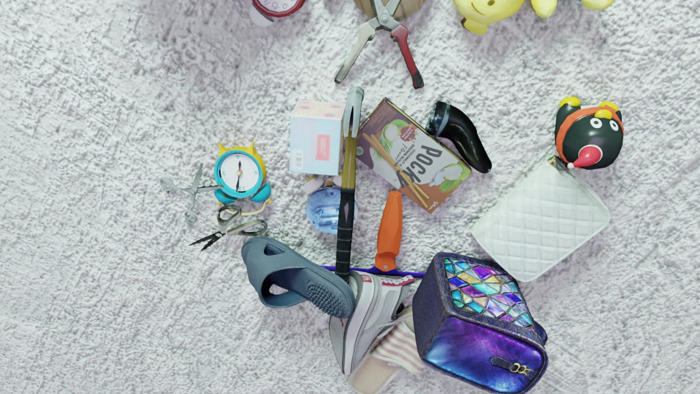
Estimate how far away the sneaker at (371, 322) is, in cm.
95.6
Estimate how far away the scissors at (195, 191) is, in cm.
88.1
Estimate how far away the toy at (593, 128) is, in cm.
75.1
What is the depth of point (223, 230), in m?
0.893
